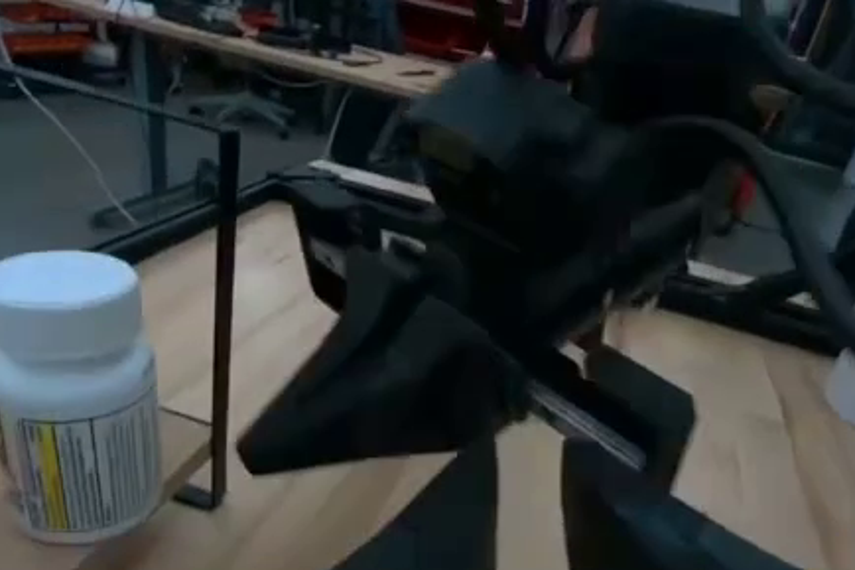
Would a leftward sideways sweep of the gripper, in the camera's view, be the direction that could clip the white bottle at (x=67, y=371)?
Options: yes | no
yes
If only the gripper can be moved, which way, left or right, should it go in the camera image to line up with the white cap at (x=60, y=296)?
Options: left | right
left
